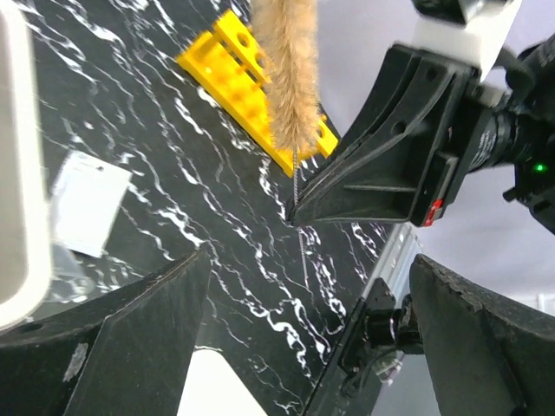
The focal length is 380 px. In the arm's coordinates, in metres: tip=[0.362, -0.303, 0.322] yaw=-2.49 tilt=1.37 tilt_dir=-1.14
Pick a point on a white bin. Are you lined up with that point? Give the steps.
White bin: at (1, 250)
Spot straight below the gripper: (67, 316)
Offset right in the image: about -0.072 m
Offset up in the image: about 0.027 m
Image right, in the arm's axes = (cos(yaw), sin(yaw)) = (cos(-2.49), sin(-2.49)) = (-0.795, -0.606)
Image up, in the arm's axes = (-sin(yaw), cos(yaw)) = (0.606, -0.795)
Move = offset right * image right + offset up * image up = -0.072 * (-0.795, -0.606) + 0.027 * (0.606, -0.795) = (0.074, 0.022) m
New position = tip + move = (0.362, -0.303) + (0.074, 0.022) = (0.436, -0.281) m
Distance to move = sqrt(0.074^2 + 0.022^2) = 0.077 m
Lined up (within 0.02 m)? 0.077 >= 0.02, so no
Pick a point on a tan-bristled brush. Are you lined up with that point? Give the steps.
Tan-bristled brush: at (284, 17)
Spot straight below the gripper: (67, 316)
Offset right in the image: about -0.033 m, ignoring height (the point only appears right of the landing spot because of the viewpoint)
Offset up in the image: about 0.089 m
Image right, in the arm's axes = (cos(yaw), sin(yaw)) = (cos(-2.49), sin(-2.49)) = (-0.795, -0.606)
Image up, in the arm's axes = (-sin(yaw), cos(yaw)) = (0.606, -0.795)
Move = offset right * image right + offset up * image up = -0.033 * (-0.795, -0.606) + 0.089 * (0.606, -0.795) = (0.080, -0.051) m
New position = tip + move = (0.362, -0.303) + (0.080, -0.051) = (0.442, -0.354) m
Distance to move = sqrt(0.080^2 + (-0.051)^2) = 0.095 m
Lined up (within 0.02 m)? 0.095 >= 0.02, so no
